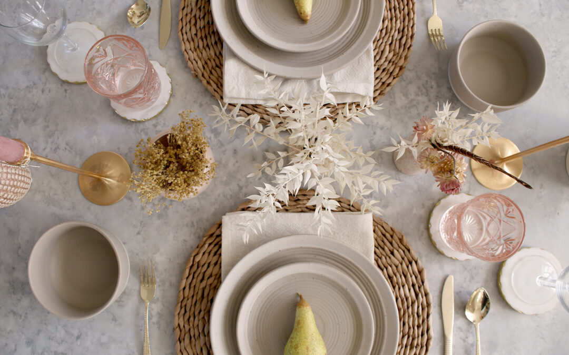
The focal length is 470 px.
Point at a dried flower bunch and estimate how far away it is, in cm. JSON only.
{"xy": [308, 151], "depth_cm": 56.7}
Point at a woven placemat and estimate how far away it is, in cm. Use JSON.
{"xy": [385, 260], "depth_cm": 68.8}
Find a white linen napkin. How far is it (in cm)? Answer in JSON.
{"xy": [292, 226], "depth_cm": 68.0}
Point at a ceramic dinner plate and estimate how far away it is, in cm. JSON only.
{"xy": [294, 255], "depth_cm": 66.3}
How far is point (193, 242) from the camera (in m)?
0.711
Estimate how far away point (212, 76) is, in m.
0.709
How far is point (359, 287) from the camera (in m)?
0.647
